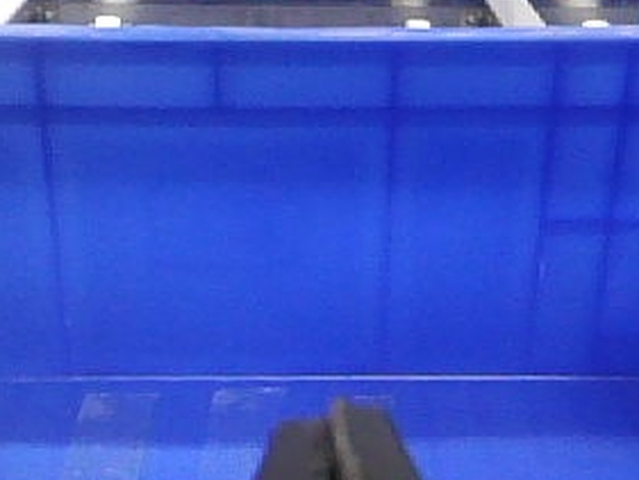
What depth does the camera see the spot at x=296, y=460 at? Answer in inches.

4.0

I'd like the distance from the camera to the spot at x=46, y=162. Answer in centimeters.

44.6

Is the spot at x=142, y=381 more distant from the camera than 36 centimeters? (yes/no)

yes

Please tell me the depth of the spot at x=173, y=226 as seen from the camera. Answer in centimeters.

46.0

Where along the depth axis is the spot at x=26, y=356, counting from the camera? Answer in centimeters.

48.7

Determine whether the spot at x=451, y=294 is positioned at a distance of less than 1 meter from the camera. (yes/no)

yes

